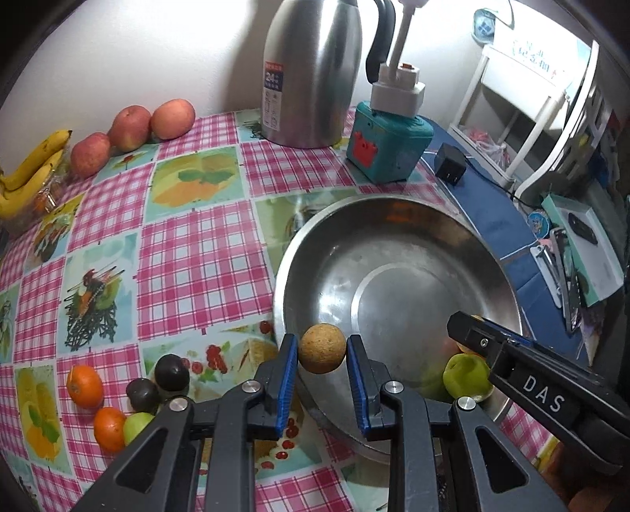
Operator: Between the white lamp located at [397, 98] and the steel bowl located at [394, 221], what's the distance? Measure in centimetres. Leave out the unit.
Robot: 12.7
Operator: Determine the physical width of the round tan fruit. Measure in centimetres. Leave out the unit.
Robot: 2.2
Operator: Find the distance between the steel thermos jug and the camera. Measure in centimetres. Leave out the unit.
Robot: 20.4
